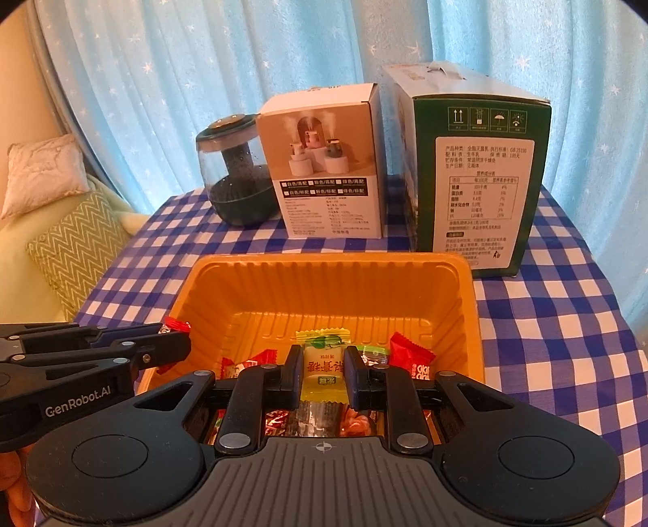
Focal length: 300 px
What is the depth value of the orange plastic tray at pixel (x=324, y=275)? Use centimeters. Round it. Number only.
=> 28
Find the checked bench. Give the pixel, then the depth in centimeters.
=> No checked bench in view.
